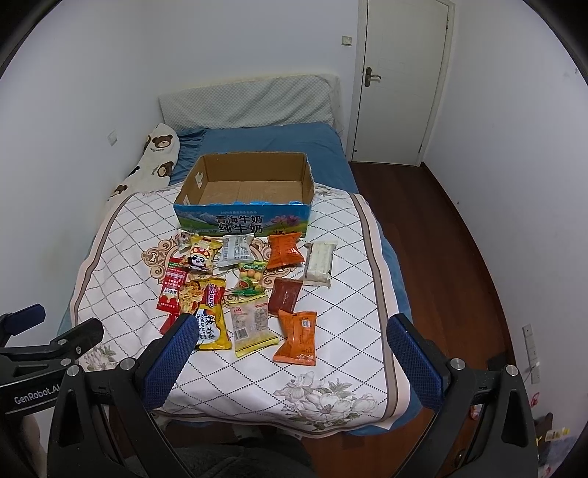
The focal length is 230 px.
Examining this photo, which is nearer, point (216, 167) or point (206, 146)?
point (216, 167)

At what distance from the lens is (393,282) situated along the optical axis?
54.3cm

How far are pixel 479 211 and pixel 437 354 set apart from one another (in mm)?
2060

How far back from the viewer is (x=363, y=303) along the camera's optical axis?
1.554 feet

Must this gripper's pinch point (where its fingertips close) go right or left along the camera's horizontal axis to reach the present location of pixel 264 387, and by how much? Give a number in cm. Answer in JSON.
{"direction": "left", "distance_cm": 5.2}

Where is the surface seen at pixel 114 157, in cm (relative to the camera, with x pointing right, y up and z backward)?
(-120.6, 62.6, -108.8)

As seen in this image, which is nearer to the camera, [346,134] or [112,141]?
[112,141]

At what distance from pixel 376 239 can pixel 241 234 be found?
0.365m

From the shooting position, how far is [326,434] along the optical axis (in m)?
0.357

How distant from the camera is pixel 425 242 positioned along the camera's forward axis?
1.547m

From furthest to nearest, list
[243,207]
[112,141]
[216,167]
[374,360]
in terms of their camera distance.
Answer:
[112,141] → [216,167] → [243,207] → [374,360]

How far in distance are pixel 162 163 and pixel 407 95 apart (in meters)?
2.198

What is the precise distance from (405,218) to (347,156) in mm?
934

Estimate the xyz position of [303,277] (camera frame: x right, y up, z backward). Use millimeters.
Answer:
(27, -63, -513)

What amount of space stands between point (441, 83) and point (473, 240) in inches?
60.69

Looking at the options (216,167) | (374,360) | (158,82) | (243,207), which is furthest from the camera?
(158,82)

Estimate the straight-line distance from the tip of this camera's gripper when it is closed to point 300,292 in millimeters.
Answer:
366

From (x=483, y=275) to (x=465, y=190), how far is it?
2.575ft

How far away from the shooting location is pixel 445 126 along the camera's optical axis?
5.290 ft

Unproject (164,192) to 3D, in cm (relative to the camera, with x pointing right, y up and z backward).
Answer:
(-43.8, 19.7, -67.8)

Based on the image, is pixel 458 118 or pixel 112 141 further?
pixel 458 118

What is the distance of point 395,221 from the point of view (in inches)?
66.17

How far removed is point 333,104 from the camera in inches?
66.74

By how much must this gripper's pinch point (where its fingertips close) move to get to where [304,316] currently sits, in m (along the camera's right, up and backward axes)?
(0.024, -0.098, -0.316)

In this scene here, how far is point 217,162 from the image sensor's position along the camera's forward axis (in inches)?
26.65

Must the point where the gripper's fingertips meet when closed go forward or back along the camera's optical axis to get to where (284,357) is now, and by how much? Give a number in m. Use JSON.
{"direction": "forward", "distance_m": 0.263}

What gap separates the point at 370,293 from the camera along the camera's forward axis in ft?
1.600
